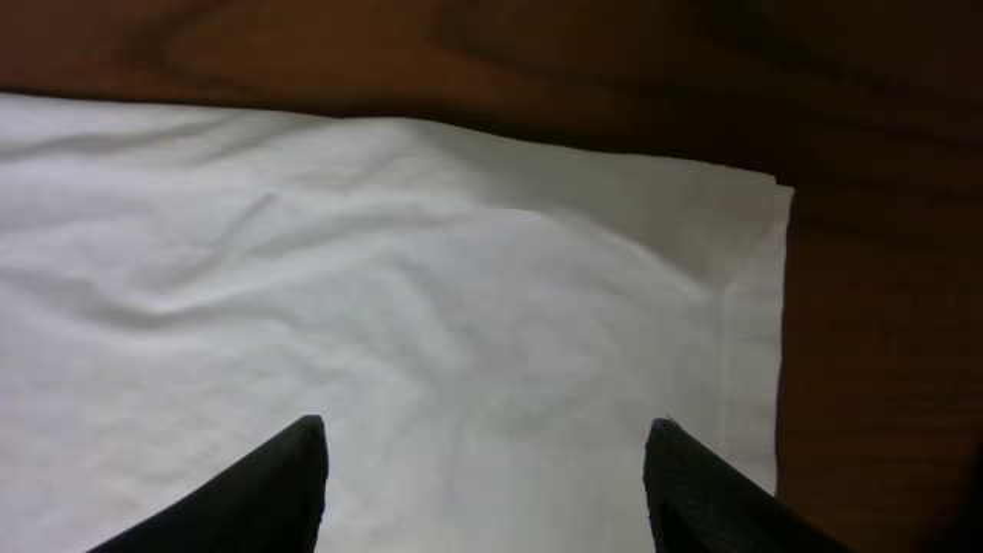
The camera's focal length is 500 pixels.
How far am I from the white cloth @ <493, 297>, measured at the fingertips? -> It measures 10.0 centimetres.
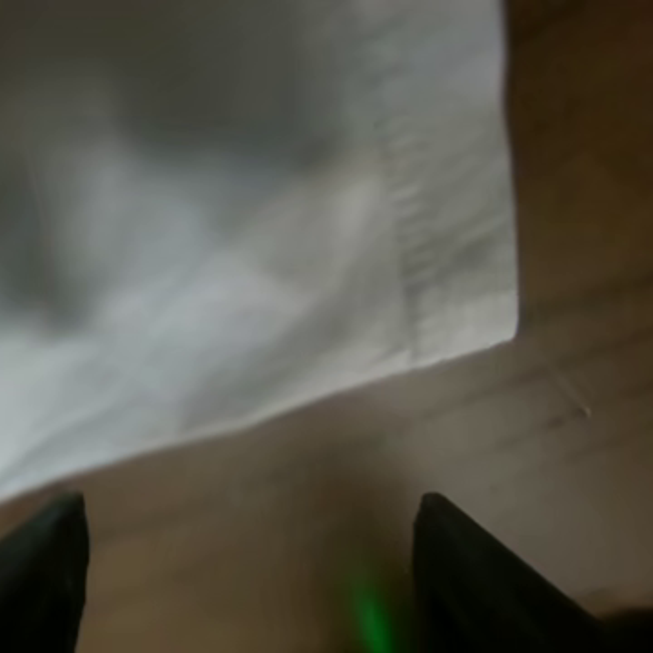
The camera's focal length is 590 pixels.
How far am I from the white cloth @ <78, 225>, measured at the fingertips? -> It measures 6.0 centimetres.
